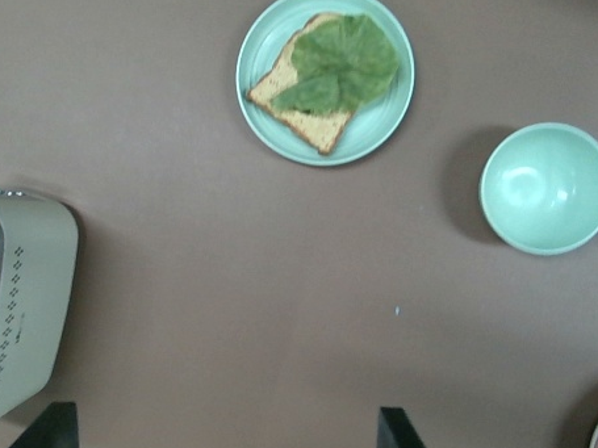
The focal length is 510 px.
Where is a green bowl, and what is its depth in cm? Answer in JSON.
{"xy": [550, 178], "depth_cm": 56.5}
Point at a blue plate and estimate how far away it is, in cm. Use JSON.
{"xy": [377, 118], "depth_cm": 58.2}
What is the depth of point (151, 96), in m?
0.612
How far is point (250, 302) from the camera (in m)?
0.612
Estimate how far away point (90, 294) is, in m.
0.629
